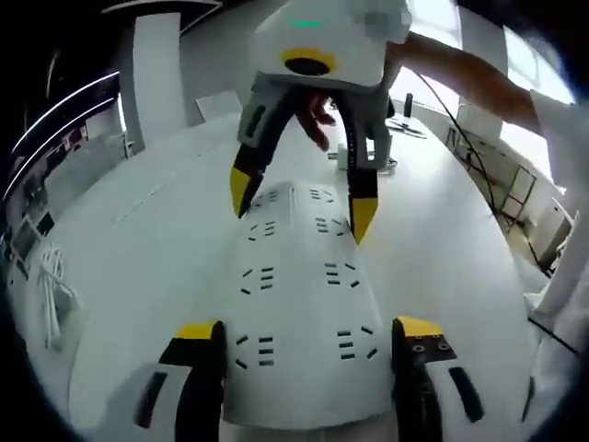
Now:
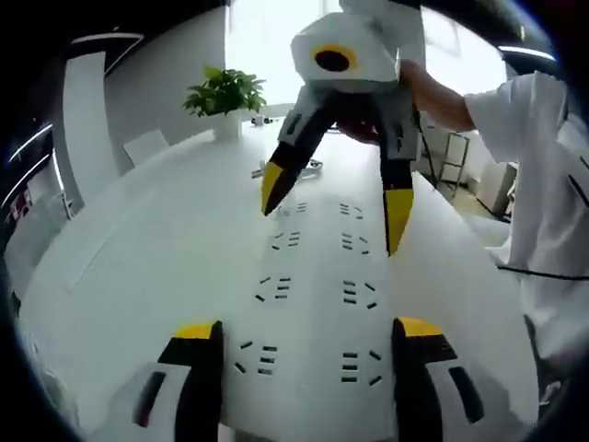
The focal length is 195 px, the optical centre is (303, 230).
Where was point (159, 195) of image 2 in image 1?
[229, 153]
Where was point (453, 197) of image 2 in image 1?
[508, 232]
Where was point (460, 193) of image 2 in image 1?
[515, 231]
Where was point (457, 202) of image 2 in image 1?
[511, 238]
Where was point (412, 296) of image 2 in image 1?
[448, 317]
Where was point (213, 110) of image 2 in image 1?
hidden
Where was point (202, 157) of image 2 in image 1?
hidden
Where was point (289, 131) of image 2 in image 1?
moved
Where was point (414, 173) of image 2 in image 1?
[480, 197]
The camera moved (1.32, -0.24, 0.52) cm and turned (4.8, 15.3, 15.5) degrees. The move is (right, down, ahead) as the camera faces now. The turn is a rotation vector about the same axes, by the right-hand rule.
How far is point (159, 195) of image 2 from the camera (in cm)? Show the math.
Same point in image 1: (229, 153)
Lens distortion: too large to triangulate
Depth: about 31.9 cm
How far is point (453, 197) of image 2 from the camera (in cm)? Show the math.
Same point in image 1: (508, 232)
Lens distortion: too large to triangulate
Depth: about 167.0 cm
